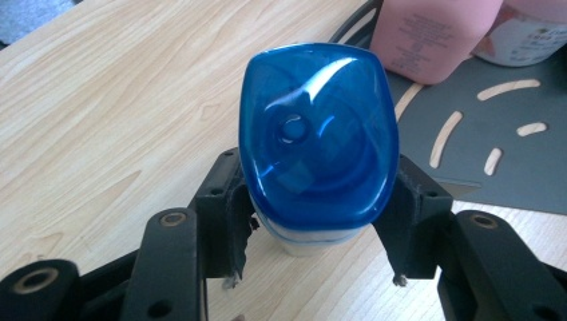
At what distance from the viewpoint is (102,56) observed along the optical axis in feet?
0.887

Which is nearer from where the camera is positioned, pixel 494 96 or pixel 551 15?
pixel 551 15

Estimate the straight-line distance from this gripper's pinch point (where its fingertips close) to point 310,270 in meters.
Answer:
0.113

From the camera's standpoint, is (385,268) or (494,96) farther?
(494,96)

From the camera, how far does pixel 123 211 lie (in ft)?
0.726

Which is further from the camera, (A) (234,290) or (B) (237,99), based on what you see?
(B) (237,99)

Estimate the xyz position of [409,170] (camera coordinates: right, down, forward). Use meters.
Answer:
(0.039, 0.003, 0.089)

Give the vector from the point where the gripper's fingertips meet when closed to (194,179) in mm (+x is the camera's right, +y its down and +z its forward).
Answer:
(-79, 7, 114)

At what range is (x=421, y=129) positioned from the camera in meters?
0.233

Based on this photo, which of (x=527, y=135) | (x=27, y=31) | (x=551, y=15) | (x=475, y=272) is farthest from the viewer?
(x=27, y=31)

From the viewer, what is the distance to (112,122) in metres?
0.247

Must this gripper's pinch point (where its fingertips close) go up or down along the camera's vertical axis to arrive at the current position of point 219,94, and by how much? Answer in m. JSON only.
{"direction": "up", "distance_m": 0.065}

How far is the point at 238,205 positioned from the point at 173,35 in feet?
0.822

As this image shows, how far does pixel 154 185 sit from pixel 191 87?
9.1 centimetres

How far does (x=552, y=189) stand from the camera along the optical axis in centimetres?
21.3

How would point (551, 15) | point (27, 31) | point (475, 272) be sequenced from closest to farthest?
point (475, 272) < point (551, 15) < point (27, 31)

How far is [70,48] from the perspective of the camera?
10.83 inches

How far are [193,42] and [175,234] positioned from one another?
25.0 cm

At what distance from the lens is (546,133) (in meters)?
0.227

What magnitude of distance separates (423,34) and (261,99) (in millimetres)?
171

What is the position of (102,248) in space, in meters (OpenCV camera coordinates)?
(-0.134, 0.064, 0.213)

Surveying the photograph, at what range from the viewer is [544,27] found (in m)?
0.205

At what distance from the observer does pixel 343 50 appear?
7.8cm

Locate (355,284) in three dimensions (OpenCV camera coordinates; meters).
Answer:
(0.049, 0.085, 0.199)

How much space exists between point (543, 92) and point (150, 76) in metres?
0.337

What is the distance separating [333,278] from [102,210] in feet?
0.593

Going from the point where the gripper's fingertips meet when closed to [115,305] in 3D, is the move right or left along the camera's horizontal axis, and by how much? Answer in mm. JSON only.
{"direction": "left", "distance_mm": 46}
